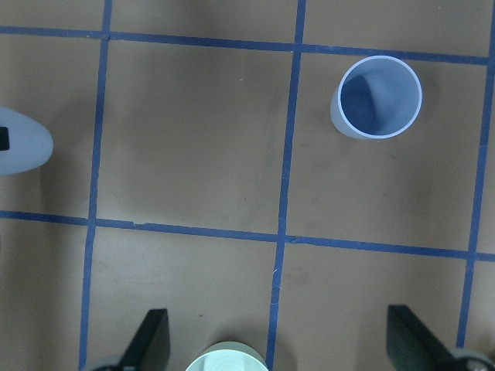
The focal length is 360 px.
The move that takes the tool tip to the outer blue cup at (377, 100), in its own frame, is 0.14 m to the right, 0.13 m up and 0.28 m forward.
